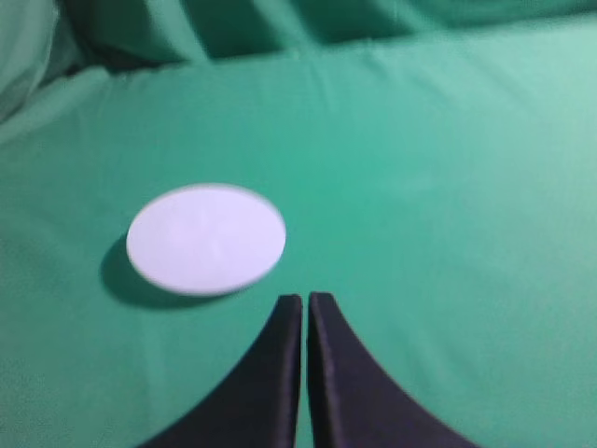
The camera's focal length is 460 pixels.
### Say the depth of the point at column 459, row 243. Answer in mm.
335 mm

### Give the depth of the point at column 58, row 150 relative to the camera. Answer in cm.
48.3 cm

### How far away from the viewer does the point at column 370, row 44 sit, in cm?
67.6 cm

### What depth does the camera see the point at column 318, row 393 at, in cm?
8.4 cm

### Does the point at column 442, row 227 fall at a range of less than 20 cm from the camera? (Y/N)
N

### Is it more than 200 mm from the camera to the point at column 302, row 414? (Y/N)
N

